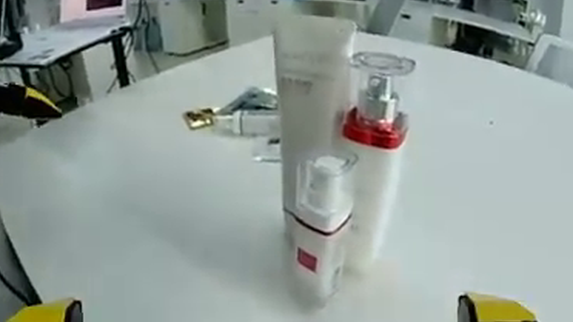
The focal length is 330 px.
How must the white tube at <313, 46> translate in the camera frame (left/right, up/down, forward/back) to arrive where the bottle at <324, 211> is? Right by 0.3 cm, down by 9.9 cm, back by 1.6 cm
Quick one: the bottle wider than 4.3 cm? Nope
